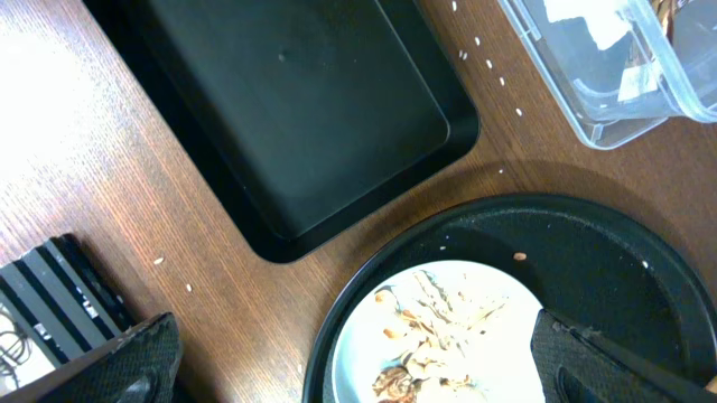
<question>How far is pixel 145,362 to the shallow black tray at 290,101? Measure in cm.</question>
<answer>23.6 centimeters</answer>
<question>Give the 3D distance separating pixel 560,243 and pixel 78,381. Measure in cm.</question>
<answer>33.0 centimeters</answer>
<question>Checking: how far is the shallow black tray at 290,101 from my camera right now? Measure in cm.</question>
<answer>28.6 centimeters</answer>
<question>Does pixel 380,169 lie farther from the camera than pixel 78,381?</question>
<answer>yes</answer>
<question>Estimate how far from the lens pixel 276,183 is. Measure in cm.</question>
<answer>29.2 centimeters</answer>
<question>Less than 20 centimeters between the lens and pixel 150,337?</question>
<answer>yes</answer>
